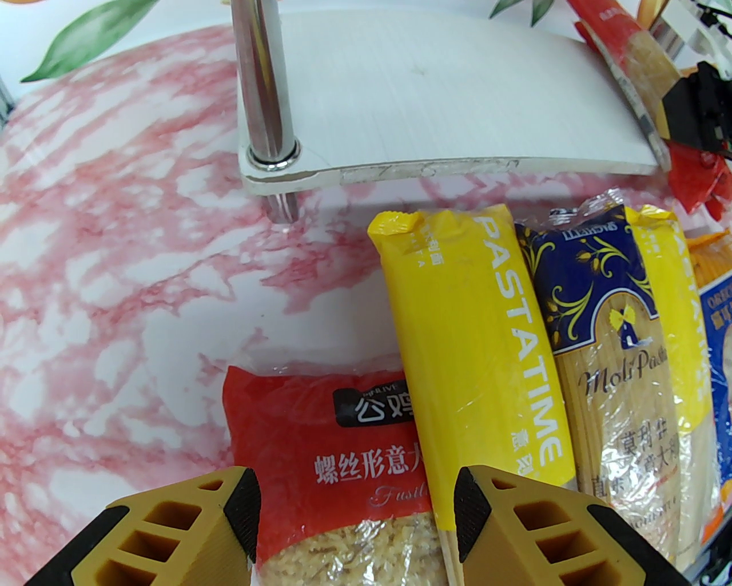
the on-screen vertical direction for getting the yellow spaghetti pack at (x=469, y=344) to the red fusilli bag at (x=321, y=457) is down
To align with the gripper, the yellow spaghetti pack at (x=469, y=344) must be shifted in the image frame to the left.
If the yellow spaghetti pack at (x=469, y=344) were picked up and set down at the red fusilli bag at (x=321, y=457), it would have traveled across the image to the left.
